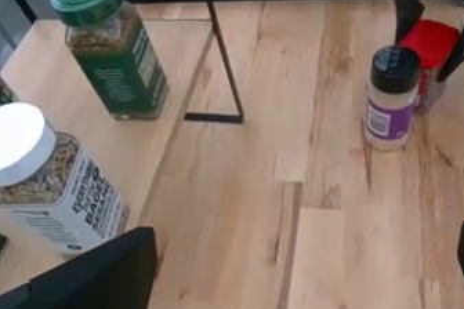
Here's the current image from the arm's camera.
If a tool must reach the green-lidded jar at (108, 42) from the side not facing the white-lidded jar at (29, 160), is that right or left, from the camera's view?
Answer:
right
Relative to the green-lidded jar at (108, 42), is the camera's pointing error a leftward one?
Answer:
no
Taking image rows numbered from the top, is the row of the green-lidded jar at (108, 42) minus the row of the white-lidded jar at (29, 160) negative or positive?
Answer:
negative
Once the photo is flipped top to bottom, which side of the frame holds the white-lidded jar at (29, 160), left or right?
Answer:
left
